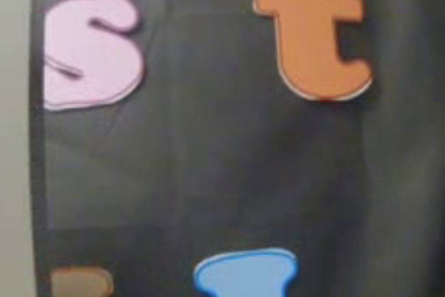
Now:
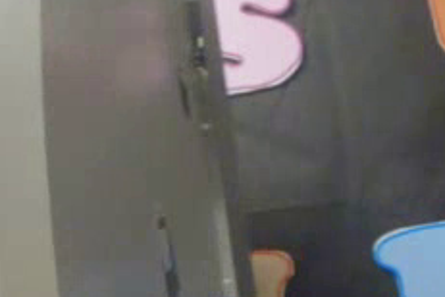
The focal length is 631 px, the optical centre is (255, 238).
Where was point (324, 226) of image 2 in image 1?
[145, 247]
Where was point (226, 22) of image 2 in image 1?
[67, 35]
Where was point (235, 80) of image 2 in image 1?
[70, 94]
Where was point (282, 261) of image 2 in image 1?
[101, 278]
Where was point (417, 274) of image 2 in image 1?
out of view
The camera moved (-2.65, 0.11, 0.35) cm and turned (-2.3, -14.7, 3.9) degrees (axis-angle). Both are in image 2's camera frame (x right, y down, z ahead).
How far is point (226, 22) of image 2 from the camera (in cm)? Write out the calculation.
In image 1: (67, 35)
Lens distortion: too large to triangulate
Estimated depth ≈ 94.0 cm
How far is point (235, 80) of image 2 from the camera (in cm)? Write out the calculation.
In image 1: (70, 94)
Lens distortion: too large to triangulate
Estimated depth ≈ 93.4 cm
